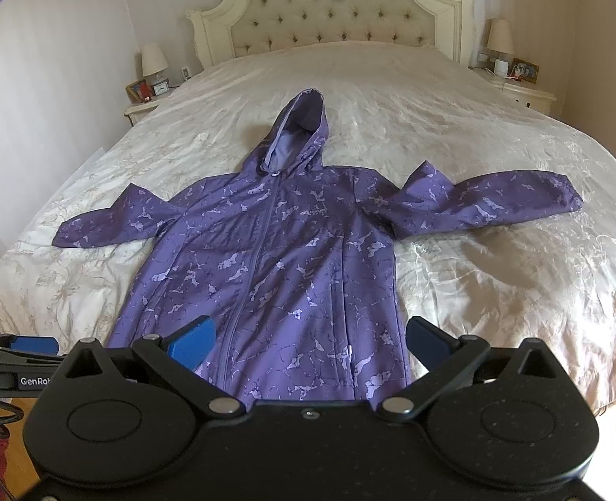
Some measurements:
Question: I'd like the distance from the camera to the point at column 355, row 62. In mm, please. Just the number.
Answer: 1245

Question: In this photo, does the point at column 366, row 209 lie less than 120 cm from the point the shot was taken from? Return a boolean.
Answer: true

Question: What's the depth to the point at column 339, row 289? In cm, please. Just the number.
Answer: 40.5

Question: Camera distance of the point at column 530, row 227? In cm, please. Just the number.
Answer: 40.0

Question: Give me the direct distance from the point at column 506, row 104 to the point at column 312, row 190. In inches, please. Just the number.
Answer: 35.6

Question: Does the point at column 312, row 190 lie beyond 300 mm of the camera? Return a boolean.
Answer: true

